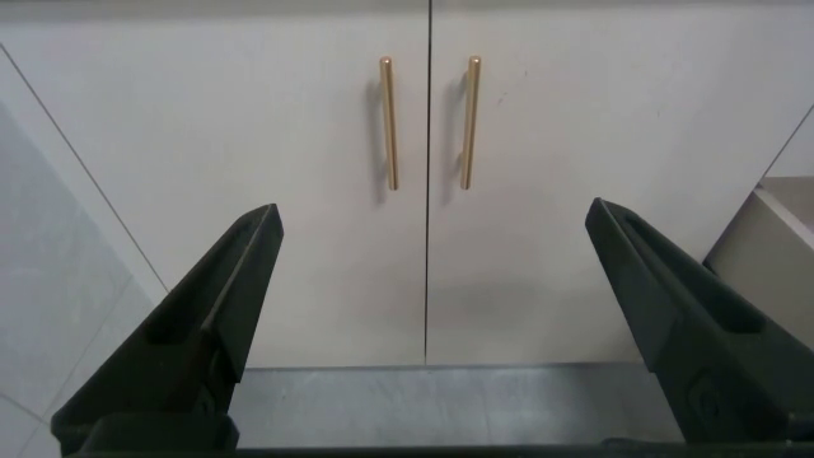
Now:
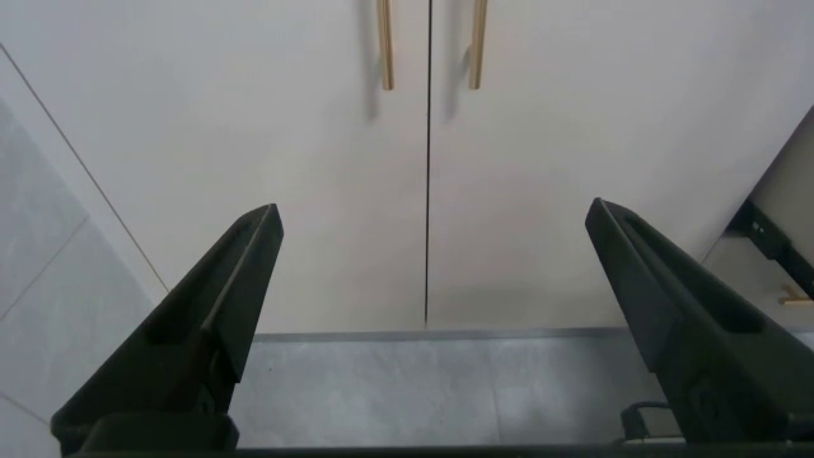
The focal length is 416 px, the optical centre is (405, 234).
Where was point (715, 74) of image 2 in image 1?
[667, 173]
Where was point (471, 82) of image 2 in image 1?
[462, 183]
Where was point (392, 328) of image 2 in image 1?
[395, 363]
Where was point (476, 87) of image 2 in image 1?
[467, 187]
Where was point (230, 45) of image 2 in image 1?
[263, 153]
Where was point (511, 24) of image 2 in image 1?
[496, 140]
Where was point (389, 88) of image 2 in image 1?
[394, 188]
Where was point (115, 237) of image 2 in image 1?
[152, 291]
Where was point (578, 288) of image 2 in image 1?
[560, 331]
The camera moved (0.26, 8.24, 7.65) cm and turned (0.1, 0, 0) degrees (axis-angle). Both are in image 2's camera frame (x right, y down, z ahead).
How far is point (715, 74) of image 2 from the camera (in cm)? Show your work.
In image 1: (667, 173)
Lens distortion: small
Without the rotation = (667, 173) rotated by (-0.1, 0, 0) degrees = (667, 174)
Disparity in y = 174 - 74 = 100 px
Pixels from centre = 174 - 234 = -60 px
Depth = (focal length · move down - pixels from centre · move ahead) / disparity = (416 · 8.24 - (-60) · 7.65) / 100 = (3427.84 - (-459)) / 100 = 3886.84 / 100 = 38.9 cm
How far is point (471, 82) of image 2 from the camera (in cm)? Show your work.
In image 1: (462, 183)
Lens distortion: small
Without the rotation = (462, 183) rotated by (-0.1, 0, 0) degrees = (462, 184)
Disparity in y = 184 - 82 = 102 px
Pixels from centre = 184 - 234 = -50 px
Depth = (focal length · move down - pixels from centre · move ahead) / disparity = (416 · 8.24 - (-50) · 7.65) / 102 = (3427.84 - (-382.5)) / 102 = 3810.34 / 102 = 37.4 cm
